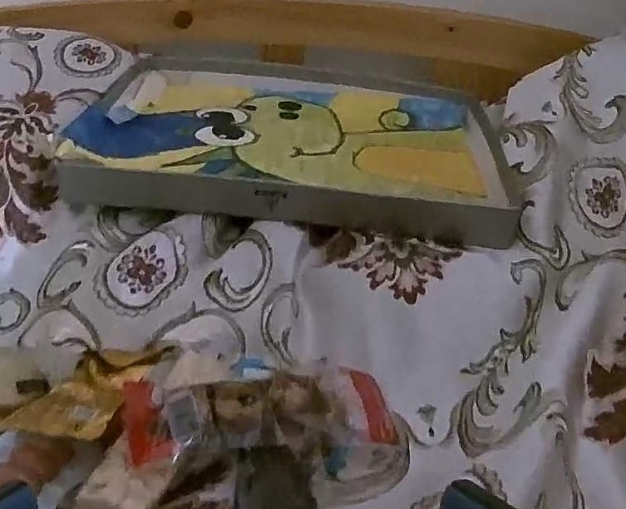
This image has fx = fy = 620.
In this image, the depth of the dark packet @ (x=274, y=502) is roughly 279 millimetres.
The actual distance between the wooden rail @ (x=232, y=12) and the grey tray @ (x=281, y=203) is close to 301 millimetres.
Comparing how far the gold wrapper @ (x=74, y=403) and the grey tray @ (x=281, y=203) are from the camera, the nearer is the gold wrapper.
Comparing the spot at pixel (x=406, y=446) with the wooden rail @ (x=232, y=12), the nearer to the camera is the spot at pixel (x=406, y=446).
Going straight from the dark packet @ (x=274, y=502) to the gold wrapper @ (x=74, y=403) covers 116 millimetres.
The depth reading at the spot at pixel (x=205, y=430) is 303 millimetres.
